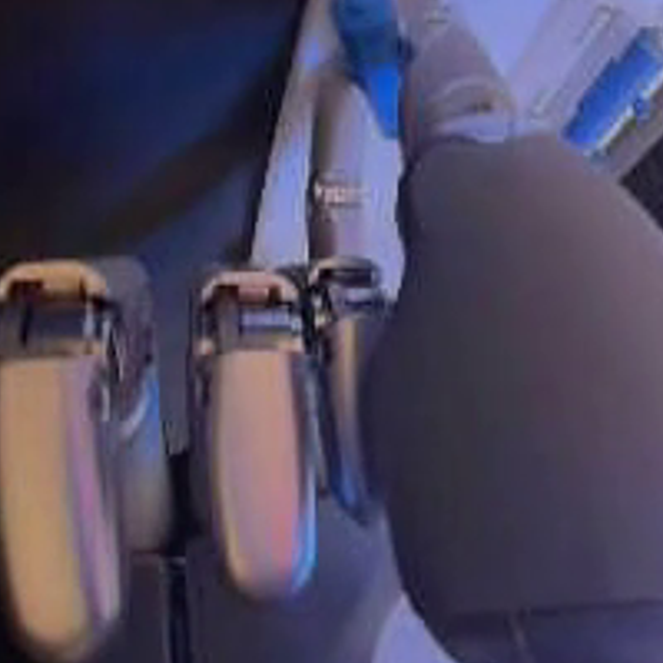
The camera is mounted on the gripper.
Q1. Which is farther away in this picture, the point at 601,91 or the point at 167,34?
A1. point at 601,91

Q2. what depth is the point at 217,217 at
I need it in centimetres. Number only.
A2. 14.9

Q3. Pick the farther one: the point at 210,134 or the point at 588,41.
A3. point at 588,41

